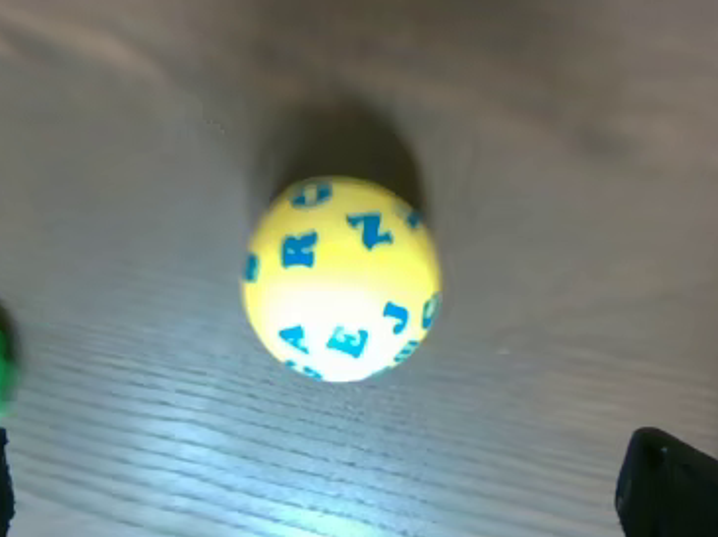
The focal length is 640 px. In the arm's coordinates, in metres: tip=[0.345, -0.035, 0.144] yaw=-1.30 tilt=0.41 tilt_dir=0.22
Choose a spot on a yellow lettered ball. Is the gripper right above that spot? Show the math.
Yellow lettered ball: pixel (343, 268)
Going straight down, the gripper lands at: (296, 336)
Gap right in the picture ≈ 0.013 m
Gap up in the picture ≈ 0.020 m
Picture right, in the arm's axes = (cos(yaw), sin(yaw)) = (cos(-1.30), sin(-1.30)) = (0.267, -0.964)
Picture up, in the arm's axes = (-sin(yaw), cos(yaw)) = (0.964, 0.267)
Move = gap right × picture right + gap up × picture up = 0.013 × (0.267, -0.964) + 0.020 × (0.964, 0.267) = (0.023, -0.007) m
New position = tip + move = (0.345, -0.035) + (0.023, -0.007) = (0.368, -0.042) m
Length of the move = √(0.023² + (-0.007)²) = 0.024 m
Lined up (within 0.02 m)? 0.024 ≥ 0.02, so no
